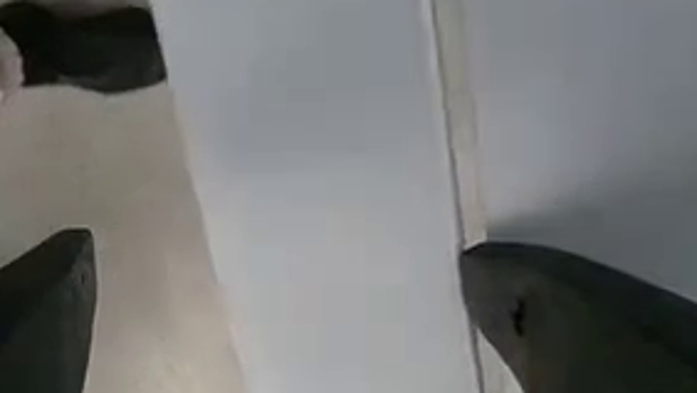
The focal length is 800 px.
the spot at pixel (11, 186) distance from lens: 122.3 cm
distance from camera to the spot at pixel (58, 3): 106.4 cm
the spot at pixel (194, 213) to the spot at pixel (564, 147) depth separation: 103.1 cm
